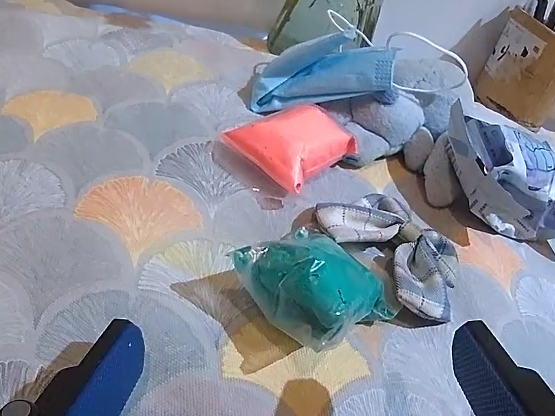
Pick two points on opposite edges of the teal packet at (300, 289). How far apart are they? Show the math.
True span ≈ 3.8 cm
Endpoints: (262, 309), (358, 261)
Span in pixels = sqrt((358 - 262)^2 + (309 - 261)^2) = 107 px
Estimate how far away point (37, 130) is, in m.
0.189
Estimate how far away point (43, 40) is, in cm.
24.2
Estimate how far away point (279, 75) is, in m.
0.257
